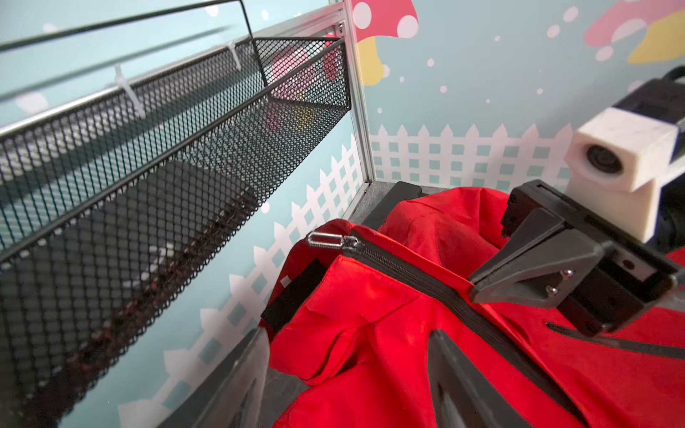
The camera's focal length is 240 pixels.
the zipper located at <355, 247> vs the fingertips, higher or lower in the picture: higher
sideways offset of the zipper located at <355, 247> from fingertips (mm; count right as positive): 8
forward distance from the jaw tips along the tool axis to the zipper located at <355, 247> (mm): 84
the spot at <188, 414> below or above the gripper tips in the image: below
